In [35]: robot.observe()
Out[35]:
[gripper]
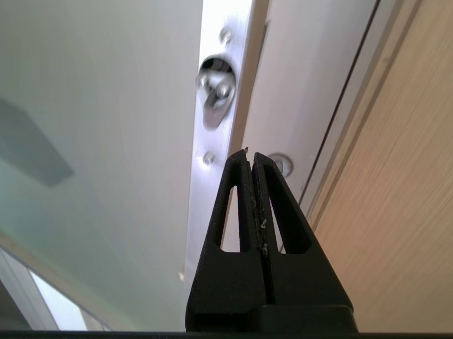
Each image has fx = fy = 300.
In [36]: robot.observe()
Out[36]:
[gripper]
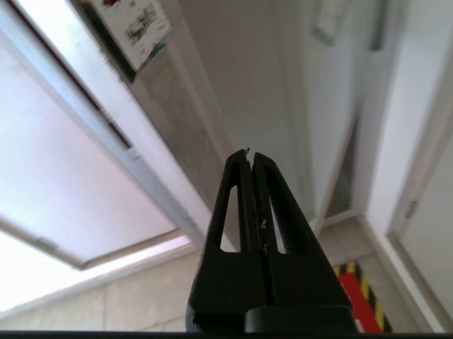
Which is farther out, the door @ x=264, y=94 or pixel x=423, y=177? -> Pixel x=423, y=177.
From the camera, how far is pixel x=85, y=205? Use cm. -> 112.2 cm.
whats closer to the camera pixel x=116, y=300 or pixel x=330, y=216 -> Pixel x=330, y=216.
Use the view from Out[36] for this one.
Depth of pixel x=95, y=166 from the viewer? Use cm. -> 99.9 cm.
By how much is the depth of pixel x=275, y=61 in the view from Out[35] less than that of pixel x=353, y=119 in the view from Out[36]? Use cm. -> 36.7 cm.
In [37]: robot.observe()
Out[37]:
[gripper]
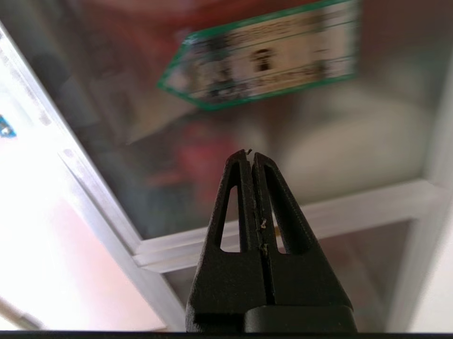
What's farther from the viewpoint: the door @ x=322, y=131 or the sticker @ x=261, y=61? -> The door.
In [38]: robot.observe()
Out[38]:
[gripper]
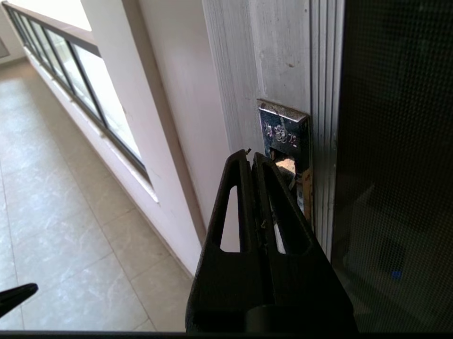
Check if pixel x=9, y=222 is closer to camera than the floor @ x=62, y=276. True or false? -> False.
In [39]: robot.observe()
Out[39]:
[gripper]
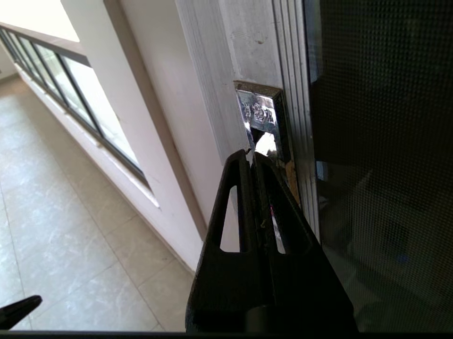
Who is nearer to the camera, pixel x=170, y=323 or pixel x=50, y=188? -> Pixel x=170, y=323.
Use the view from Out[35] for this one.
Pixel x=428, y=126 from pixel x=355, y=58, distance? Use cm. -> 18.0 cm.
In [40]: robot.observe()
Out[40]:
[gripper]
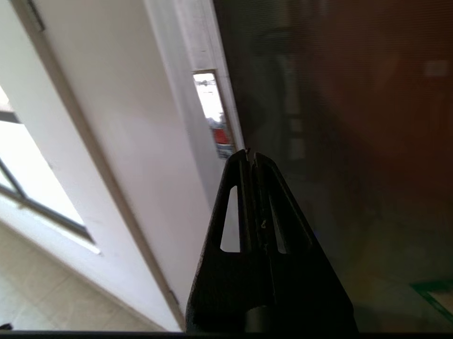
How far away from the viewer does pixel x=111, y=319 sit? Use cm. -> 172.6 cm.
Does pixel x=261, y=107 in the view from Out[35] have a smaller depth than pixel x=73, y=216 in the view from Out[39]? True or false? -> True.
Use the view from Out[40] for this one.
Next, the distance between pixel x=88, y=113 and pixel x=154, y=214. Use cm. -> 33.1 cm.
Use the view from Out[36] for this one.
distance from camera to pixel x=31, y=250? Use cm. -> 120.7 cm.
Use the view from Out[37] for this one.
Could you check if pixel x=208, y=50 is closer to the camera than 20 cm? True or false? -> False.
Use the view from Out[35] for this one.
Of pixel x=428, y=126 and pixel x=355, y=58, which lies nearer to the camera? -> Pixel x=428, y=126.
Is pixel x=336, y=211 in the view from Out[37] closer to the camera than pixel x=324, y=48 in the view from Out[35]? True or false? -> False.
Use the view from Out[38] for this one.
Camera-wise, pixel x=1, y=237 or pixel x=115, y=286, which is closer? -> Pixel x=115, y=286.
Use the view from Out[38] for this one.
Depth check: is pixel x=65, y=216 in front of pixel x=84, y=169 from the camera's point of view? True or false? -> True.
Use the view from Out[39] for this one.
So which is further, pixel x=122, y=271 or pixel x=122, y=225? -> Pixel x=122, y=225.
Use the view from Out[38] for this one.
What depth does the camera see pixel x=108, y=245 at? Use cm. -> 203.1 cm.
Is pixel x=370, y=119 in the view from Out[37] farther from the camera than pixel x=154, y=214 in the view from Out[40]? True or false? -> False.
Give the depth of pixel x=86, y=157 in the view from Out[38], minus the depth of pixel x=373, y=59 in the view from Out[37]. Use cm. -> 251.0 cm.
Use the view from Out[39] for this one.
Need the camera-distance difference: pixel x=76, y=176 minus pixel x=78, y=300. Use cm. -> 101.5 cm.
